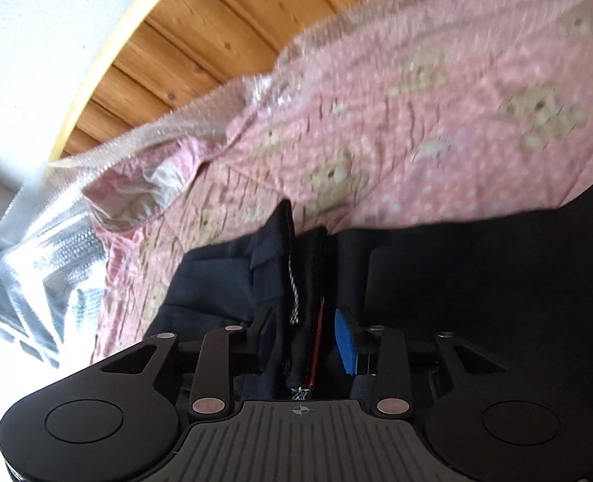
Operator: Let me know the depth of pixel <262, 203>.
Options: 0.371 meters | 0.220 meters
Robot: 0.220 meters
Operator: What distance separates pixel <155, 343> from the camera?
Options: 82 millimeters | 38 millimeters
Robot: 82 millimeters
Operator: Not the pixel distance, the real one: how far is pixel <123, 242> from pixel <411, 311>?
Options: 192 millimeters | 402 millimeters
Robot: 402 millimeters
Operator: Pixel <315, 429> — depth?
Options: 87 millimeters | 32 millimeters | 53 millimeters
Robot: 53 millimeters
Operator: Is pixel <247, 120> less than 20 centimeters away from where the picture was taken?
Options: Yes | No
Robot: No
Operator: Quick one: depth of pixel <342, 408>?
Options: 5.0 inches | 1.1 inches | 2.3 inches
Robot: 2.3 inches
